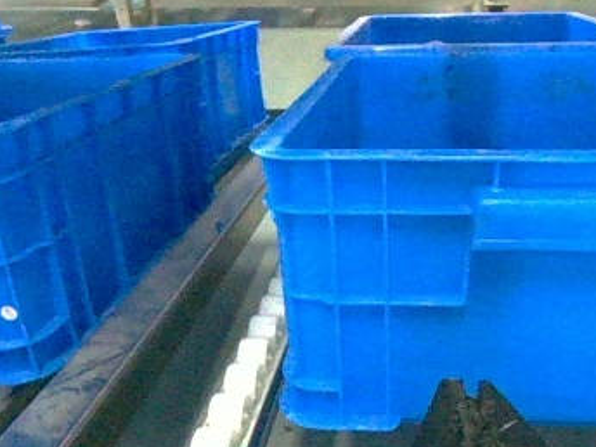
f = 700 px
* **depth of the spot at (361,215) (inches):** 13
* **camera-to-spot at (309,208) distance (inches):** 13
* **viewer distance to the spot at (371,304) (inches):** 14
